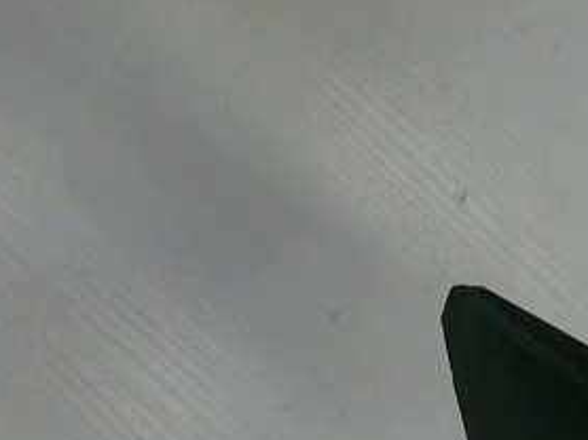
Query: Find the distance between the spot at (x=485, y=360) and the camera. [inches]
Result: 5.2
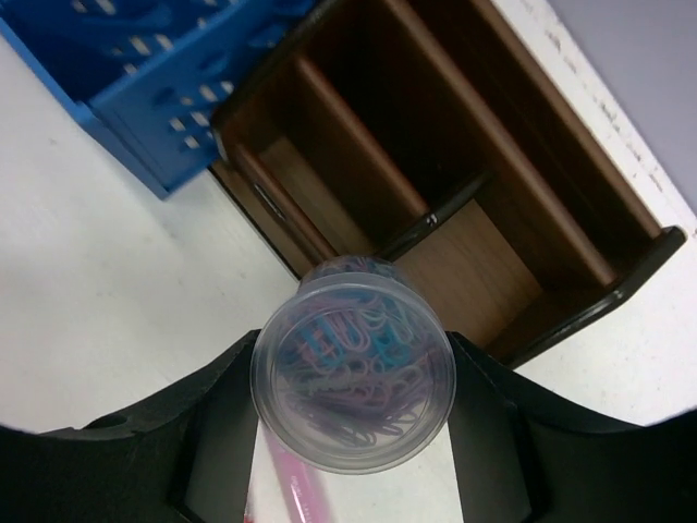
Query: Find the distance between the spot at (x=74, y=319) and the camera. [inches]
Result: 10.4
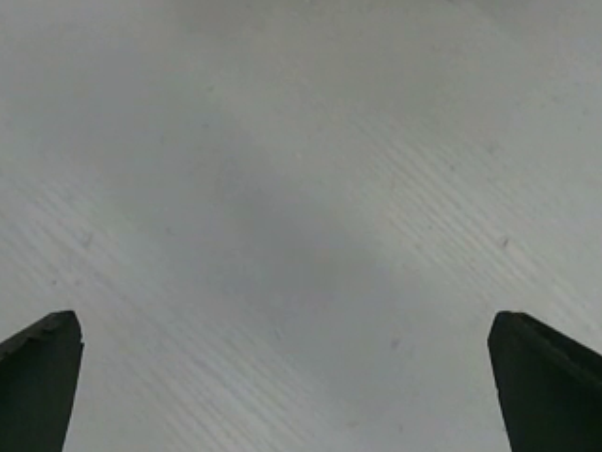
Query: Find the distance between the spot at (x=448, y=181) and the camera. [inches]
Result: 12.6
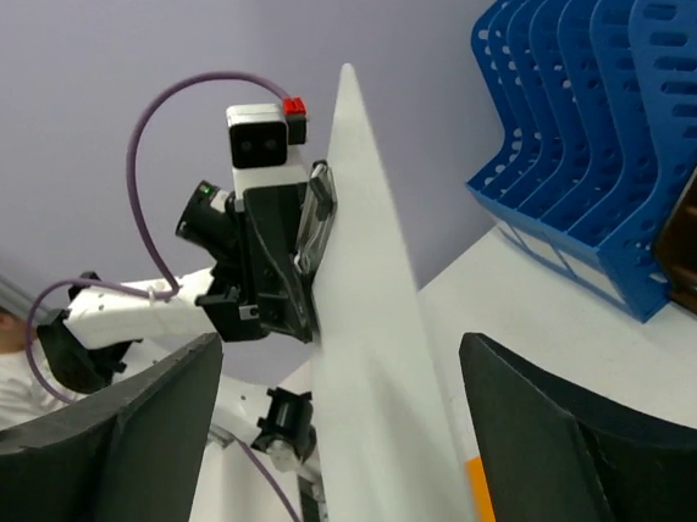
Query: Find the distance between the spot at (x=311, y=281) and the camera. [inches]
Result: 12.2
